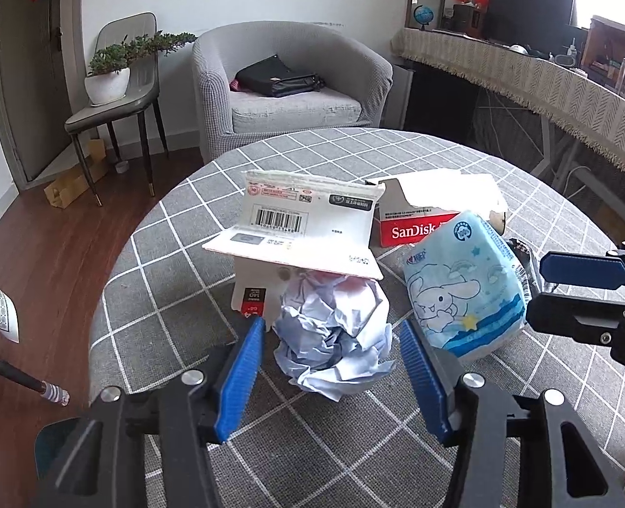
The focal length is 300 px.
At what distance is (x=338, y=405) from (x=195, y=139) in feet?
5.39

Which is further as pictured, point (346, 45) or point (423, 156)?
point (346, 45)

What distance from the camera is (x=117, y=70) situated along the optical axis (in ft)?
2.69

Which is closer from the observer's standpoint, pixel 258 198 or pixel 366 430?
pixel 366 430

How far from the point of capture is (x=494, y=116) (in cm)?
125.2

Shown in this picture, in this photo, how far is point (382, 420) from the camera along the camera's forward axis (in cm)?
11.4

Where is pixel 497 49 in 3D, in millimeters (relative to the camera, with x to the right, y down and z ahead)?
(647, -731, 698)

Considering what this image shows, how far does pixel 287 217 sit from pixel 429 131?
1572 mm

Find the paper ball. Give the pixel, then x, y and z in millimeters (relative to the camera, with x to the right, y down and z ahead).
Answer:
(332, 336), at (8, 33, 113)

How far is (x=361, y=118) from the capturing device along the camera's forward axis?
1028mm

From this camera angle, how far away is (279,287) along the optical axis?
16.6 centimetres

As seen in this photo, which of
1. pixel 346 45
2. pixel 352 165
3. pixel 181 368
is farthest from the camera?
pixel 346 45

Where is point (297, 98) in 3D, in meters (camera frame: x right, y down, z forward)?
(-0.062, -0.574, 0.981)

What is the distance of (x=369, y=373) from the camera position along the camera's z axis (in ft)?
0.36

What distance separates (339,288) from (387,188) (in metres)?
0.07

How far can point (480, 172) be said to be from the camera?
291 mm

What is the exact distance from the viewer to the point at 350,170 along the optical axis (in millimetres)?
270

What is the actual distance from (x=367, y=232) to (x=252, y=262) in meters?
0.07
